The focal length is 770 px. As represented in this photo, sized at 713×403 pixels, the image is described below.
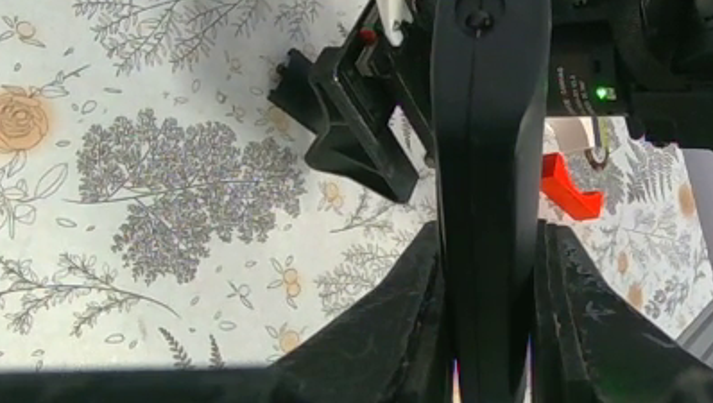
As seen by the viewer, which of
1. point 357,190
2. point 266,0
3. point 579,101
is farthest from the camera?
point 357,190

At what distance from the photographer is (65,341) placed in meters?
0.384

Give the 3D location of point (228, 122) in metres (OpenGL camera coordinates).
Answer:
(-0.069, 0.045, -0.451)

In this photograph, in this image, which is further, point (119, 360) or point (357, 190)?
point (357, 190)

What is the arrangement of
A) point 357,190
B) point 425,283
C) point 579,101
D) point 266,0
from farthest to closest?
point 357,190
point 266,0
point 579,101
point 425,283

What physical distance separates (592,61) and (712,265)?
0.664m

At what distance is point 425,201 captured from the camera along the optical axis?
54.8cm

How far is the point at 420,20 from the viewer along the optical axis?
38.2 cm

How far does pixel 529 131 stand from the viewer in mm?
90

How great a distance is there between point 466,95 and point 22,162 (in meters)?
0.333

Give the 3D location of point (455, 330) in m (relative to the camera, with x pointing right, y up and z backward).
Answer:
(0.015, -0.018, -0.111)

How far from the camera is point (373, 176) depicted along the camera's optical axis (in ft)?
1.478

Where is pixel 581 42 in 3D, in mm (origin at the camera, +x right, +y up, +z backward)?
(99, 71, -327)

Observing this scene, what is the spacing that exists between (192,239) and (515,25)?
0.358 m

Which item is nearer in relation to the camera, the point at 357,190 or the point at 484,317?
the point at 484,317

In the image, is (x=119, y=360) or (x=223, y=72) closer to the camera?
(x=119, y=360)

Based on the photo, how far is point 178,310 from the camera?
16.57 inches

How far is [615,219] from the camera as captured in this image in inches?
28.47

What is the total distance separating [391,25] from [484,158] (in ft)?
0.953

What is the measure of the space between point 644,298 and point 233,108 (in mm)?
482

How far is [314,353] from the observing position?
8.8 cm

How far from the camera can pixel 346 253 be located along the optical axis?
49.8 cm

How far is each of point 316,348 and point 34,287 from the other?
31.9cm
